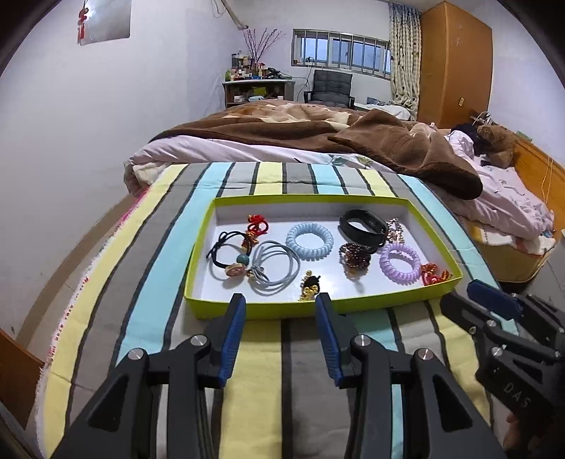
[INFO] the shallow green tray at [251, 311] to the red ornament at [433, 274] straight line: 21.1 cm
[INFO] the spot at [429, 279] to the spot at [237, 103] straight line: 251.9 cm
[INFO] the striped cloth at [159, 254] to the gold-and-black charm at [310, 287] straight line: 17.9 cm
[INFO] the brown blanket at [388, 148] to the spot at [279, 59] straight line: 234.8 cm
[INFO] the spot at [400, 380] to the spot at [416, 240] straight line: 25.2 cm
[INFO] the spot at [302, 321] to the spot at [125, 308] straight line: 17.7 cm
